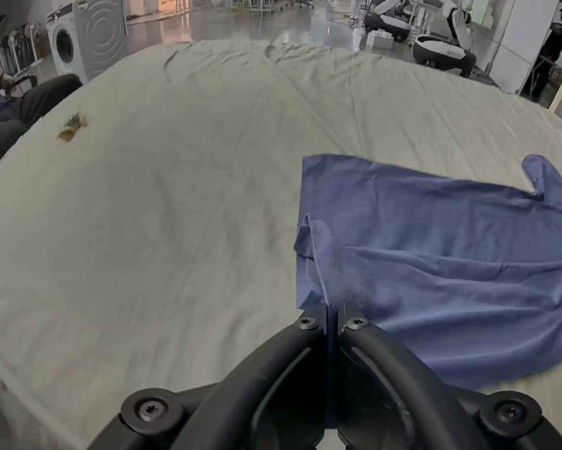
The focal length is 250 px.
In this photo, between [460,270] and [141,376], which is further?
[460,270]

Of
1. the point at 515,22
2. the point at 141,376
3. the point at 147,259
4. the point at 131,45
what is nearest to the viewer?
the point at 141,376

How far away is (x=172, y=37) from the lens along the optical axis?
295.8 cm

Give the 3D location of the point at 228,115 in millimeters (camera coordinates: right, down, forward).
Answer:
(-103, -198, 441)

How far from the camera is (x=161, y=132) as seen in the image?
414mm

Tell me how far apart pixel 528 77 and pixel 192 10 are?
6.588 m

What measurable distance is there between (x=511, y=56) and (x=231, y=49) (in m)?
3.275

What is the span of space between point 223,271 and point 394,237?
0.630 feet

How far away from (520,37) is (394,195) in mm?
3380

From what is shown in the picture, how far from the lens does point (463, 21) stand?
62.52 inches

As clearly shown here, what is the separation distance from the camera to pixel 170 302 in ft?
0.789

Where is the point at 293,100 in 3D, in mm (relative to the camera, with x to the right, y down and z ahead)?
(19, -251, 477)

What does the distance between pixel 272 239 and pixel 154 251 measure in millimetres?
137

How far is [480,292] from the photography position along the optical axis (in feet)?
0.687

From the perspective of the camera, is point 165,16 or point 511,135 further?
point 165,16

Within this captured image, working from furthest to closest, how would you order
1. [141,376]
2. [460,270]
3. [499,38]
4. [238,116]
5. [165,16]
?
[165,16], [499,38], [238,116], [460,270], [141,376]

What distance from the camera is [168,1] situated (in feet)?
14.256

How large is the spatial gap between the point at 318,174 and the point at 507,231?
289 mm

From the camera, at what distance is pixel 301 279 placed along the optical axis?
0.819 feet

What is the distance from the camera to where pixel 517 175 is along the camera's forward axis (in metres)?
0.353

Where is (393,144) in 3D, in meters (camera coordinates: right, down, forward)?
(0.190, -0.138, 0.391)

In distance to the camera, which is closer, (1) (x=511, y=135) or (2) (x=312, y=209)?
(2) (x=312, y=209)

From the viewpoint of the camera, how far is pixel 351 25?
3.410 m
